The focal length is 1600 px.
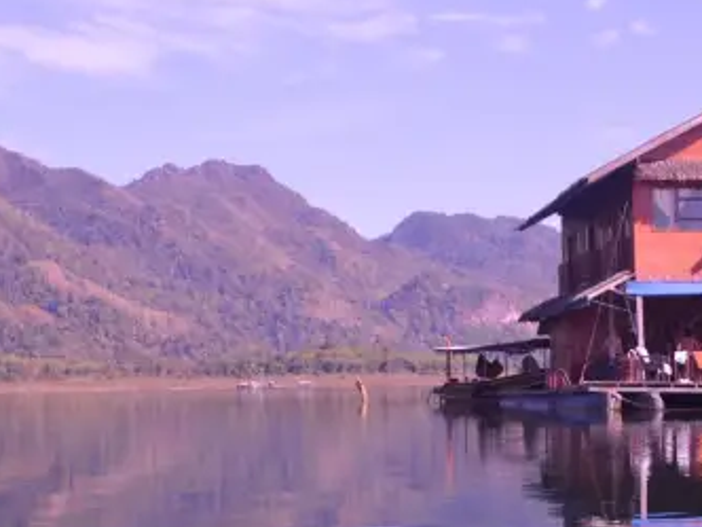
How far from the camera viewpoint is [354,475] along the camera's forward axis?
31.5m

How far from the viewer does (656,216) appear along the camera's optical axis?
46.1 metres

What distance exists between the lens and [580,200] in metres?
52.2

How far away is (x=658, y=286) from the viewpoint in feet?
150

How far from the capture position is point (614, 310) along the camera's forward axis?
50123 mm

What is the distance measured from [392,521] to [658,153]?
26179 millimetres

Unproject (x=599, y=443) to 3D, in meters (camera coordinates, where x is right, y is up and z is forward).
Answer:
(5.52, -3.99, 35.22)

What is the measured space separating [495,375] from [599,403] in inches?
968

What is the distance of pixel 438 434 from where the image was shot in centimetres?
4545

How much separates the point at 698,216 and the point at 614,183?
9.45ft

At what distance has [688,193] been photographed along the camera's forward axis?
4636cm

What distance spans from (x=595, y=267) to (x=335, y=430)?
33.0ft

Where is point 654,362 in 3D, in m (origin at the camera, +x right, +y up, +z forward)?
(8.66, -2.83, 45.16)

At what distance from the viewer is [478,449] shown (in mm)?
37158

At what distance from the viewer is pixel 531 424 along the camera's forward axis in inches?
1860

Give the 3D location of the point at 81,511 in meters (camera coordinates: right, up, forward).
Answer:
(-4.15, -3.83, 24.99)
